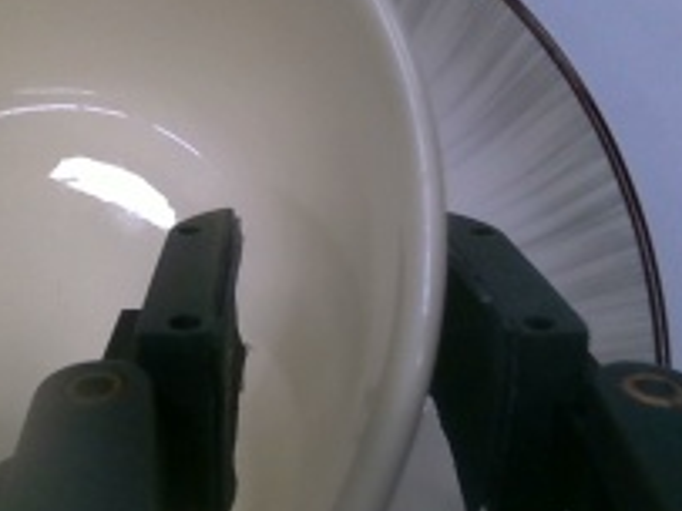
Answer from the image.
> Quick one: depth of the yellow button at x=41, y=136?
I don't see the yellow button anywhere in the frame.
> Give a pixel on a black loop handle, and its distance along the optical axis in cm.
I don't see the black loop handle anywhere in the frame.
> Please estimate how far the spot at pixel x=549, y=152 lies from the spot at pixel x=502, y=92.
It comes to 1.3 centimeters.
> Guess how far the spot at pixel x=89, y=169 is from the lens.
I'd estimate 14.7 centimeters.
